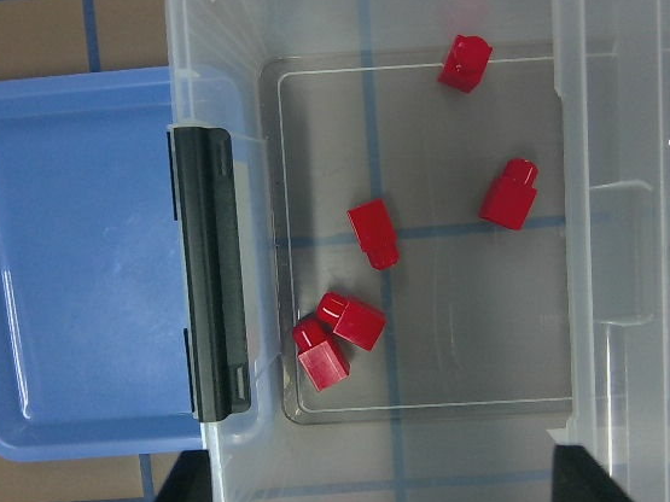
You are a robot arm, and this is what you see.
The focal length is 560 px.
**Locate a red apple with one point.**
Not in view

